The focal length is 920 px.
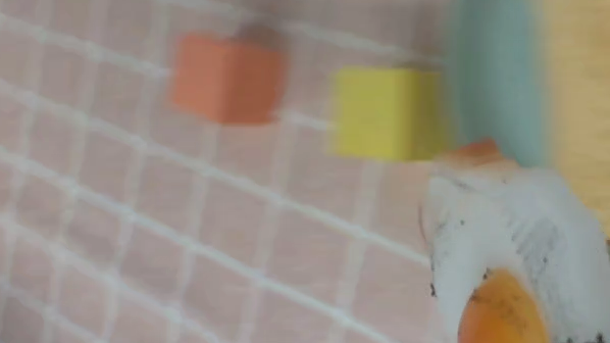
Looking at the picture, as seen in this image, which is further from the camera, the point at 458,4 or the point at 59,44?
the point at 59,44

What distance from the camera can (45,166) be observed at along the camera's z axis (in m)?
0.533

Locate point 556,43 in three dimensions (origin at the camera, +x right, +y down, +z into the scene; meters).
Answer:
(0.087, -0.044, 0.326)

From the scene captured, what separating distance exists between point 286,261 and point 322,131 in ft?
0.208

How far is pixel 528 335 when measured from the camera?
0.121 meters

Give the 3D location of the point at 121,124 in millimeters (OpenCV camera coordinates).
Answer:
(-98, -25, 492)

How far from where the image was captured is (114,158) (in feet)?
1.627

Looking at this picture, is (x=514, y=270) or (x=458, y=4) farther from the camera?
(x=458, y=4)

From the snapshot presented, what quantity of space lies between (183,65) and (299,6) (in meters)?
0.059

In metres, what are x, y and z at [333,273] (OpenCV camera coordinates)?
(0.012, 0.045, 0.409)

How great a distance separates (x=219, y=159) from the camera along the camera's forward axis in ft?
1.472

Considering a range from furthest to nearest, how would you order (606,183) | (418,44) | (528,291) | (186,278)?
(186,278)
(418,44)
(606,183)
(528,291)

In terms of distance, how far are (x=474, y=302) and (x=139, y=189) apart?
1.205ft

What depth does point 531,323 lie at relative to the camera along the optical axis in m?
0.119

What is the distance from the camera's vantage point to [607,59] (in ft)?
1.014

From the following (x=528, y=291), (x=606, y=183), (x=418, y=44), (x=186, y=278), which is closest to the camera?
(x=528, y=291)

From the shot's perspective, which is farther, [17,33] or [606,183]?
[17,33]

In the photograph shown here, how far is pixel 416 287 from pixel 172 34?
0.184 m

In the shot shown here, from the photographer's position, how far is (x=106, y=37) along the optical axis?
0.499m

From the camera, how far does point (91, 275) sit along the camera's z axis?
51.0cm

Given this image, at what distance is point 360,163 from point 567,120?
0.103 meters

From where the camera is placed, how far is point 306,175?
417mm

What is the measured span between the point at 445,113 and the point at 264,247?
12.0 centimetres
